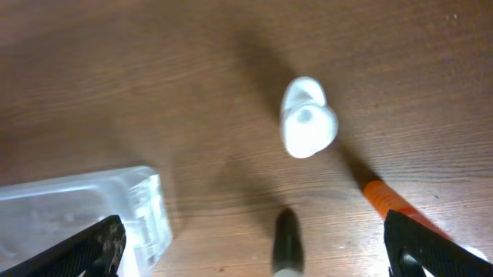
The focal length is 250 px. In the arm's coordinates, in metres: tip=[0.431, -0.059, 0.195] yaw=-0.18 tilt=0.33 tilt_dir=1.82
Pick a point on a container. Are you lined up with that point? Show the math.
Container: pixel (50, 208)
Going straight down, the gripper lands at: (269, 146)
Gap right in the image ≈ -0.310 m
Gap up in the image ≈ -0.100 m
Image right, in the arm's axes = (cos(yaw), sin(yaw)) = (cos(-0.18), sin(-0.18)) = (0.984, -0.179)
Image up, in the arm's axes = (-sin(yaw), cos(yaw)) = (0.179, 0.984)
Move = gap right × image right + gap up × image up = -0.310 × (0.984, -0.179) + (-0.100) × (0.179, 0.984) = (-0.323, -0.043) m
Target = tip + move = (0.431, -0.059) + (-0.323, -0.043) = (0.108, -0.102) m
Length of the move = √((-0.323)² + (-0.043)²) = 0.326 m
Lined up (within 0.02 m)? 0.326 ≥ 0.02, so no
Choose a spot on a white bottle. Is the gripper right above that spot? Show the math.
White bottle: pixel (309, 119)
Going straight down, the gripper lands at: (269, 146)
Gap right in the image ≈ 0.030 m
Gap up in the image ≈ 0.039 m
Image right, in the arm's axes = (cos(yaw), sin(yaw)) = (cos(-0.18), sin(-0.18)) = (0.984, -0.179)
Image up, in the arm's axes = (-sin(yaw), cos(yaw)) = (0.179, 0.984)
Move = gap right × image right + gap up × image up = 0.030 × (0.984, -0.179) + 0.039 × (0.179, 0.984) = (0.037, 0.033) m
Target = tip + move = (0.431, -0.059) + (0.037, 0.033) = (0.468, -0.026) m
Length of the move = √(0.037² + 0.033²) = 0.050 m
Lined up (within 0.02 m)? 0.050 ≥ 0.02, so no
